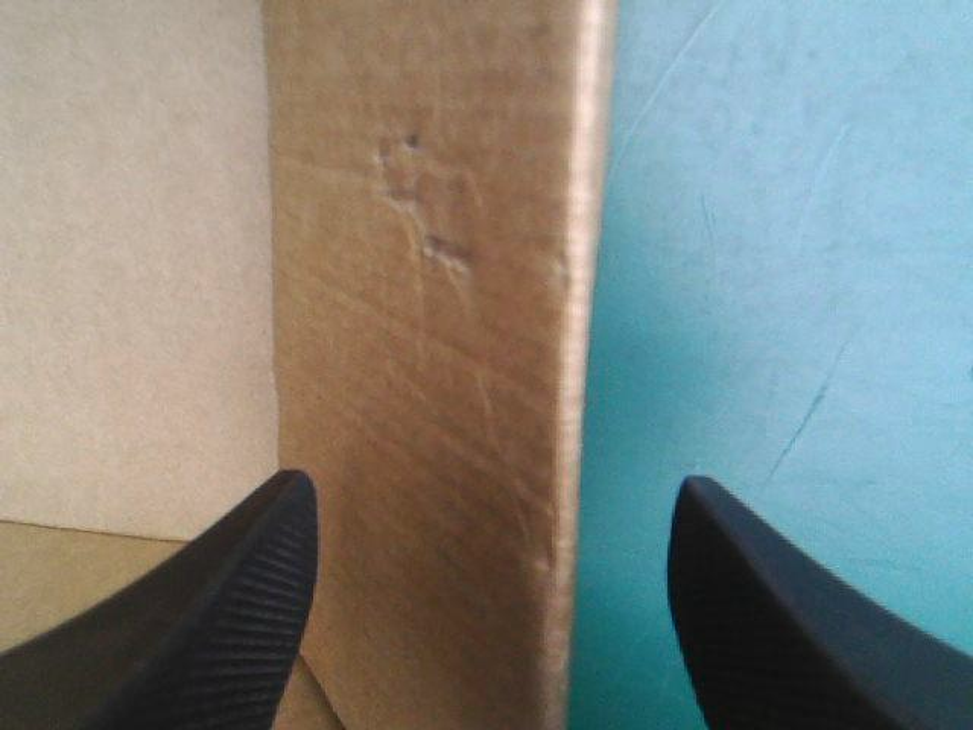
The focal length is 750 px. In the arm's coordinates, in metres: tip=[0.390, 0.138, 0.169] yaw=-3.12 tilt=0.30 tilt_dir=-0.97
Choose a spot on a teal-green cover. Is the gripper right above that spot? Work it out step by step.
Teal-green cover: at (782, 326)
Where the gripper would land: (538, 415)
Error right in the picture: about 0.061 m
Error up in the picture: about 0.026 m
Picture right, in the arm's axes = (cos(yaw), sin(yaw)) = (cos(-3.12), sin(-3.12)) = (-1.000, -0.022)
Picture up, in the arm's axes = (-sin(yaw), cos(yaw)) = (0.022, -1.000)
Move = error right * picture right + error up * picture up = 0.061 * (-1.000, -0.022) + 0.026 * (0.022, -1.000) = (-0.060, -0.027) m
New position = tip + move = (0.390, 0.138) + (-0.060, -0.027) = (0.330, 0.111) m
Length of the move = sqrt((-0.060)^2 + (-0.027)^2) = 0.066 m
Lined up (within 0.02 m)? 0.066 >= 0.02, so no
